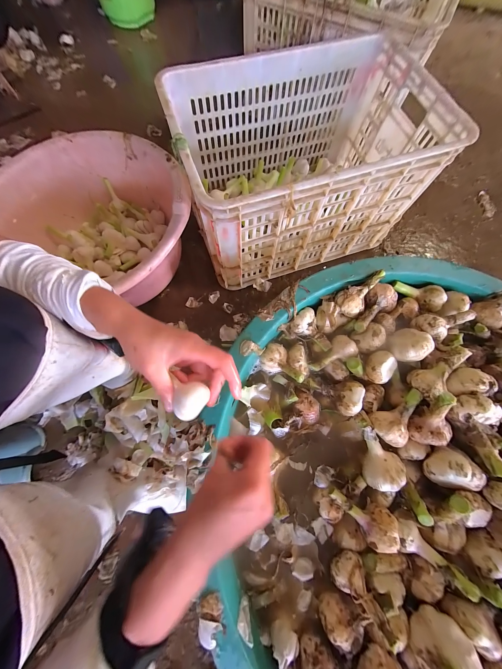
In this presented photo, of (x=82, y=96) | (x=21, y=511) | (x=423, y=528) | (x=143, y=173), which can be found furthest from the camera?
(x=82, y=96)

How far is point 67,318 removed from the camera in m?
0.24

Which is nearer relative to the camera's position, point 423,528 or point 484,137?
point 423,528

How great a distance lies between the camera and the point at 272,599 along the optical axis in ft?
0.99

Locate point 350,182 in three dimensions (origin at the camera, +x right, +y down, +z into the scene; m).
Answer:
(0.179, -0.272, 0.386)

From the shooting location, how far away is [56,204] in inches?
23.99

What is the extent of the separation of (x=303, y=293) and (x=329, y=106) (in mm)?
589

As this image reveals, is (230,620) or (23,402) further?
(230,620)

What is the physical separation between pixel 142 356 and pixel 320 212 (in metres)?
0.43

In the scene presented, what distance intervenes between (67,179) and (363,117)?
82.1 centimetres

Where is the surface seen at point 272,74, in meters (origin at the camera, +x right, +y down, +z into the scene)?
(0.048, -0.580, 0.480)

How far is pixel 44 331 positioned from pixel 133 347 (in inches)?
3.27

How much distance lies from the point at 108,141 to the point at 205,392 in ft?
2.32

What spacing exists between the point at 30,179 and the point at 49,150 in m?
0.10

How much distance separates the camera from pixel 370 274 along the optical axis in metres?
0.40

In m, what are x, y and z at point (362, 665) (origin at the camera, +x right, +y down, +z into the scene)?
(0.139, 0.412, 0.268)

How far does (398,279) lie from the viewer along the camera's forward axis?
0.41 metres

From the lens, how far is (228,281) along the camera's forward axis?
586mm

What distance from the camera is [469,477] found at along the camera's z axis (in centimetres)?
29.8

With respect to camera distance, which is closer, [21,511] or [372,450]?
[21,511]

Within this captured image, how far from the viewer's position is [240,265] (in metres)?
0.51

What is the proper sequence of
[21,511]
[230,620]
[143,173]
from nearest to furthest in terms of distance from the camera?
1. [21,511]
2. [230,620]
3. [143,173]

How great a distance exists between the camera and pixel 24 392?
0.709ft
